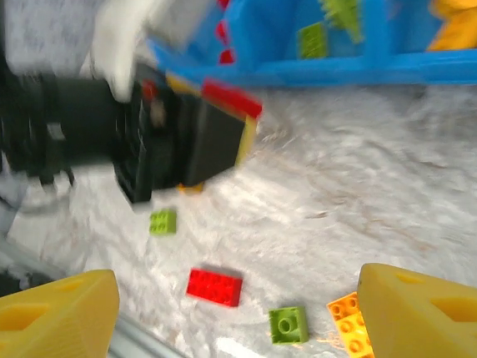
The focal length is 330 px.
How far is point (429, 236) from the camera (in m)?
0.295
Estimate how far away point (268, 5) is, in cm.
40.8
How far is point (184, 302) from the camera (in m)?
0.404
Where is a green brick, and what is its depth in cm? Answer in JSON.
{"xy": [288, 329], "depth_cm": 31.6}
